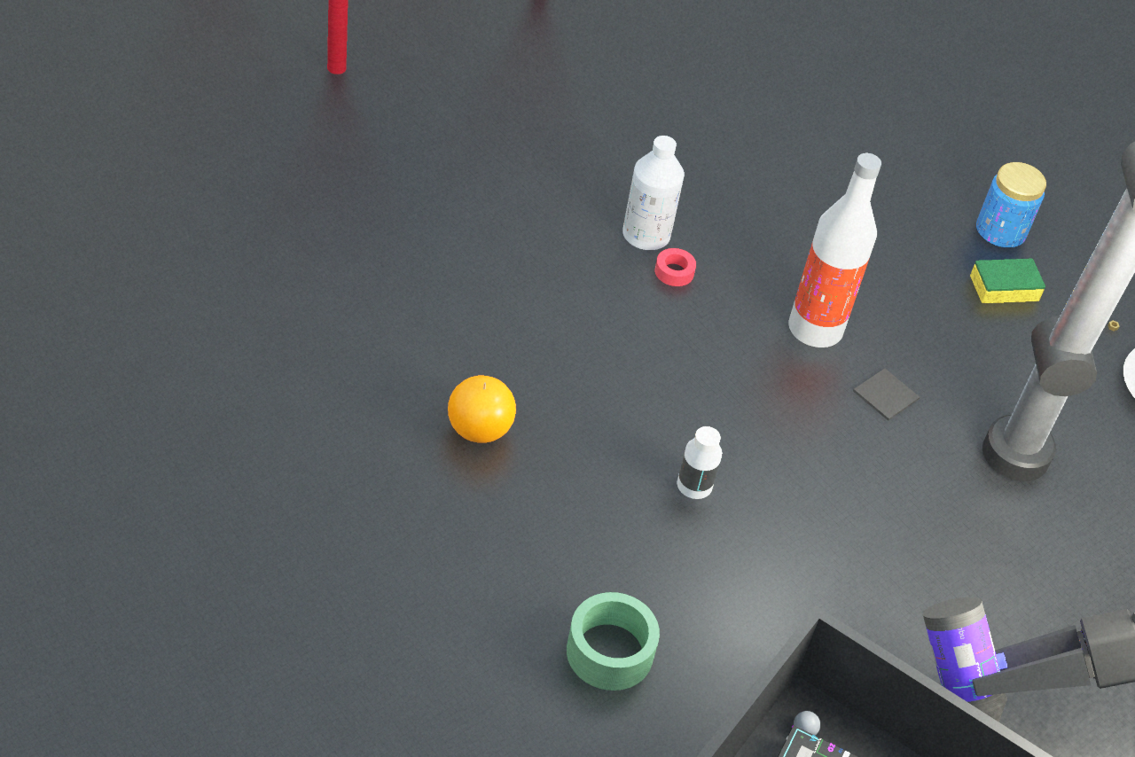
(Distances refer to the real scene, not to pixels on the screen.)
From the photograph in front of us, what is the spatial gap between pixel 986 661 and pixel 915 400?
19.30 inches

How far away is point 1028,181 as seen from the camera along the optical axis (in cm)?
249.9

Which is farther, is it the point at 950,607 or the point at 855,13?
the point at 855,13

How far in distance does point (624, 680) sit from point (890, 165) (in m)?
1.026

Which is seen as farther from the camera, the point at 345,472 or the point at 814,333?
the point at 814,333

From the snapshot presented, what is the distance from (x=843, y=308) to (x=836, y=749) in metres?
0.642

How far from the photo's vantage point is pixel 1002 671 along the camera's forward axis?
1.922 m

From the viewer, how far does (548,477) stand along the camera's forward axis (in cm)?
218.9

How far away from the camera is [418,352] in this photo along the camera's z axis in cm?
230.0

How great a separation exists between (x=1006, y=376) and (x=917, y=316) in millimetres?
149

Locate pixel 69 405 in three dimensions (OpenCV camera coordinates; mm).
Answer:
(-611, 33, 2177)

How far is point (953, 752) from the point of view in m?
1.945

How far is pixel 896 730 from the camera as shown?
1.985m

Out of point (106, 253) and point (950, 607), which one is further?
point (106, 253)

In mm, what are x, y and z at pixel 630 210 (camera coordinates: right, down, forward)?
(86, -231, 2446)

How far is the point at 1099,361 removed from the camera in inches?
95.73

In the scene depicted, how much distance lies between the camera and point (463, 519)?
213.1cm

